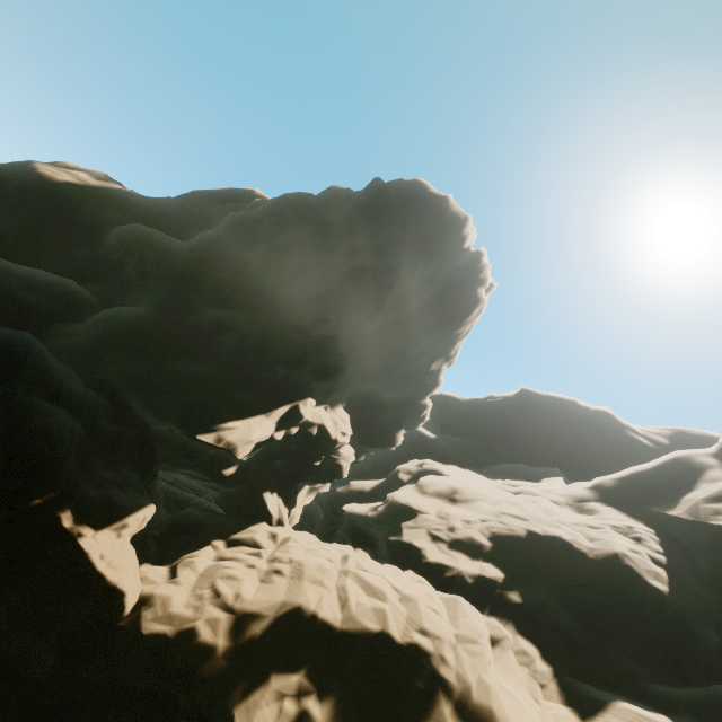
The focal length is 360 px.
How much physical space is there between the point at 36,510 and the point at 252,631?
22.3 feet

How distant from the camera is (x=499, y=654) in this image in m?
12.9

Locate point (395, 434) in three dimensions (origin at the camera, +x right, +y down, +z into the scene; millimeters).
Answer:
(3130, 6723, 32844)

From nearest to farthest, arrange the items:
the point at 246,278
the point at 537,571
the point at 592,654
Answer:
the point at 592,654 → the point at 537,571 → the point at 246,278

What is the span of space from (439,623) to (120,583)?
1032 cm

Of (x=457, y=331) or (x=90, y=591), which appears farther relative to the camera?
(x=457, y=331)

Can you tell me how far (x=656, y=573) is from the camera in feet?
54.1

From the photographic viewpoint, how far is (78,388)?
12.1 metres

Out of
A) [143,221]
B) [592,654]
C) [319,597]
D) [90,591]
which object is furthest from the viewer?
[143,221]

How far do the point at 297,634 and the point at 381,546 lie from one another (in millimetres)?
11004

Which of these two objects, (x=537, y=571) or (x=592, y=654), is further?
(x=537, y=571)

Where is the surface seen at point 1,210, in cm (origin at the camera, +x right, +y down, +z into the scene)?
(-2692, -1128, 2705)

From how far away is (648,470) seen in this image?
25.8 metres

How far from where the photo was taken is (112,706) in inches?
380

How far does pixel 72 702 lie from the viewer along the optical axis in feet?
31.2

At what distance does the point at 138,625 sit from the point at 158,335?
10.6 metres

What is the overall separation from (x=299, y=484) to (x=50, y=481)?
42.6 feet

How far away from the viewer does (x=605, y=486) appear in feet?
84.7

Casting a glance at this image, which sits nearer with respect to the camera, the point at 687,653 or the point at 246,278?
the point at 687,653

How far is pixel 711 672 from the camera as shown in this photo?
14.6 m

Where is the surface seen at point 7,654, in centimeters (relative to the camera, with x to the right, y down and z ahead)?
(-882, 733, 900)

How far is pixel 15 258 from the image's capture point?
24.4 m

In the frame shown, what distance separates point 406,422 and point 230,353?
23198mm
